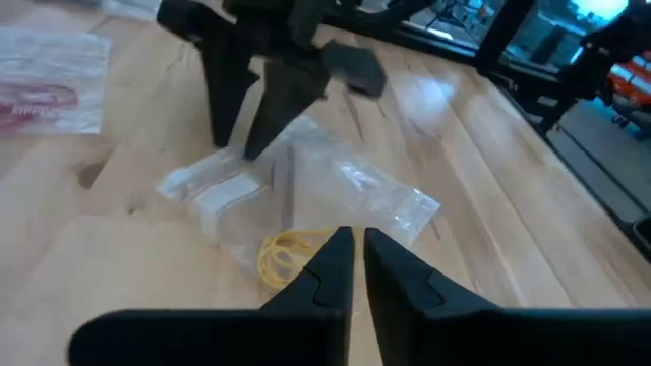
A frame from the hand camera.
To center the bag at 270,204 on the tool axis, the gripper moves 0.053 m left and 0.038 m down.
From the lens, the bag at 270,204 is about 0.238 m away.
